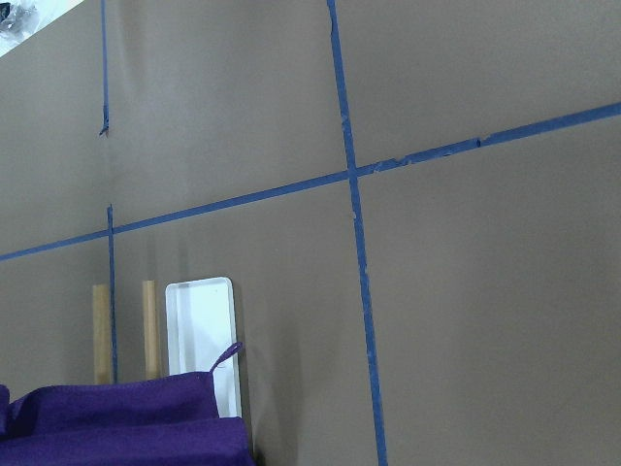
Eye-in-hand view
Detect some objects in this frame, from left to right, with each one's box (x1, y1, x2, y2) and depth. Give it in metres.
wooden stick: [92, 284, 113, 384], 0.463 m
wooden stick: [143, 281, 161, 380], 0.464 m
white plastic tray: [166, 277, 242, 416], 0.566 m

